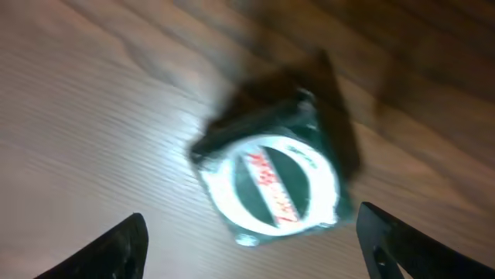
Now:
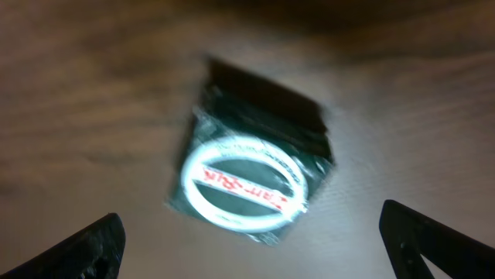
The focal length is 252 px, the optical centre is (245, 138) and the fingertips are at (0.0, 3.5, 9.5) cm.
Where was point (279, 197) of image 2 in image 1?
[291, 216]
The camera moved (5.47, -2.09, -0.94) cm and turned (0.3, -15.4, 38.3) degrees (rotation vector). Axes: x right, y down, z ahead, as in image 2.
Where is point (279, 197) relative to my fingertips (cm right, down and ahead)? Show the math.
In image 1: (291, 216)
Lens distortion: small
Without the rotation = (291, 216) rotated by (-0.3, 15.4, -38.3) degrees = (407, 152)
Shift in x = 407 − 279 = 128 px
Pixels from centre = 407 − 245 = 162 px
Depth = (focal length × move right − pixels from centre × move ahead) / shift = (252 × 5.47 − 162 × (-0.94)) / 128 = (1378.44 − (-152.28)) / 128 = 1530.72 / 128 = 12.0 cm
Right of the camera = (x − centre x) × depth / focal length = (279 − 245) × 12.0 / 252 = 1.6 cm
Down from the camera = (y − centre y) × depth / focal length = (197 − 138) × 12.0 / 252 = 2.8 cm
From the fingertips = (right, down, depth) − fingertips = (1.6, 2.8, 12.0) − (0.0, 3.5, 9.5) = (1.6, -0.7, 2.5) cm
Would the fingertips close on that exact spot? no
